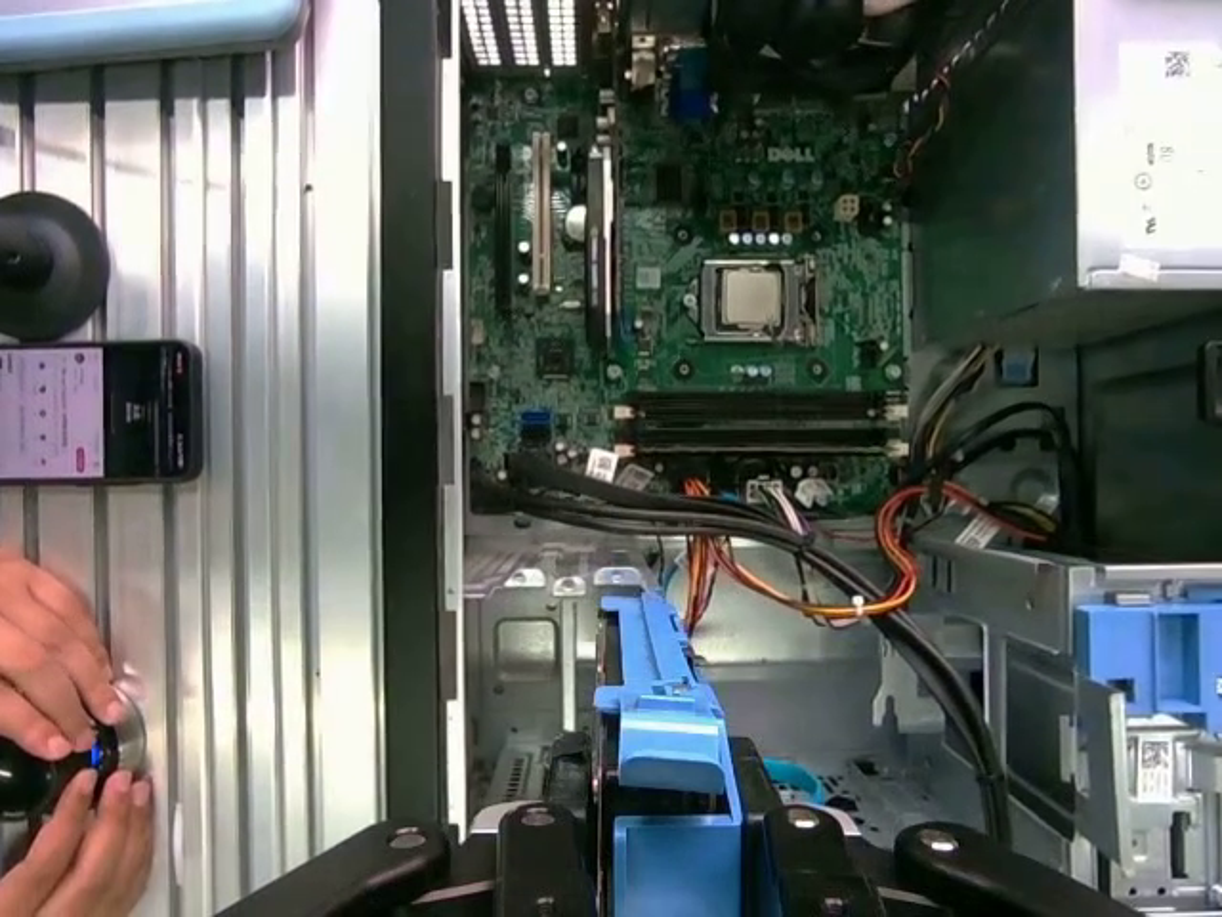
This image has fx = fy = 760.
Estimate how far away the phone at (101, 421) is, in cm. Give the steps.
True size ≈ 7.7 cm
Endpoints: (100, 343), (102, 482)
Size in pixels = √((102 - 100)² + (482 - 343)²) = 139 px
Distance from the camera = focal length · true size / size in pixels = 760 · 7.7 / 139 = 42.1 cm
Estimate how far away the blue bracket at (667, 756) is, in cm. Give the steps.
True size ≈ 1.8 cm
Endpoints: (619, 761), (727, 751)
Size in pixels = √((727 - 619)² + (761 - 751)²) = 108 px
Distance from the camera = focal length · true size / size in pixels = 760 · 1.8 / 108 = 12.7 cm
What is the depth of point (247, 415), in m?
0.428
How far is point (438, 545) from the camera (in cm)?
26.1
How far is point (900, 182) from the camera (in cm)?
42.3
